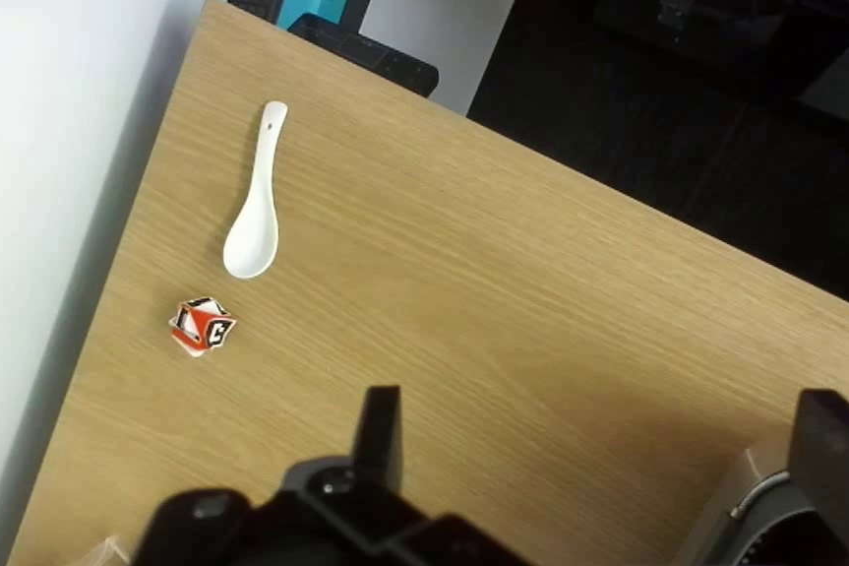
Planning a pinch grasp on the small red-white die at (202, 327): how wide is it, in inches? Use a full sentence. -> The estimated width of the small red-white die at (202, 327) is 1.7 in.
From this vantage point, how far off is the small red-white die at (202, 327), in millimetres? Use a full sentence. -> In this image, the depth of the small red-white die at (202, 327) is roughly 583 mm.
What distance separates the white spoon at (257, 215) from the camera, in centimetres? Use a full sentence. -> In camera coordinates, the white spoon at (257, 215) has a depth of 57.0 cm.
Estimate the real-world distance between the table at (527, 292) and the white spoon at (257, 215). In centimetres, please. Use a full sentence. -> The actual distance between the table at (527, 292) and the white spoon at (257, 215) is close to 22.3 cm.
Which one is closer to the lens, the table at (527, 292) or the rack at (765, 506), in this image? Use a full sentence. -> Looking at the table at (527, 292) and the rack at (765, 506), what sits nearer the lens is the rack.
